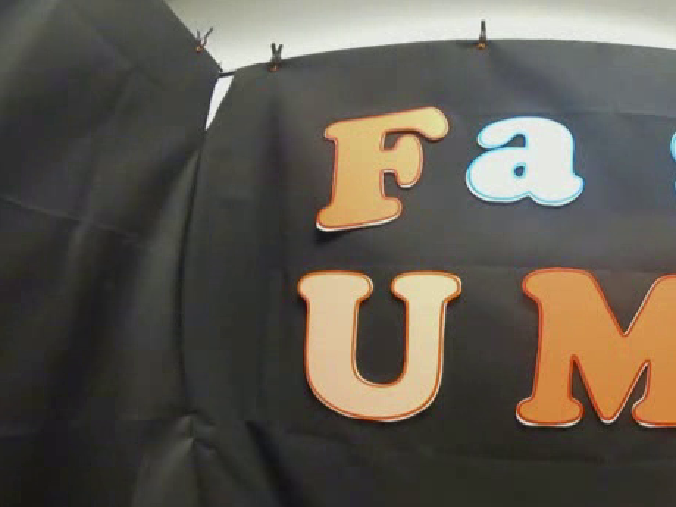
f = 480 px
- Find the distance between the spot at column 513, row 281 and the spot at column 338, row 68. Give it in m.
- The distance is about 0.659 m.
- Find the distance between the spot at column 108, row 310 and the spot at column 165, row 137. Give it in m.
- The distance is about 0.423 m.
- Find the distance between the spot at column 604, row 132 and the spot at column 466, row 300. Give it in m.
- The distance is about 0.437 m.
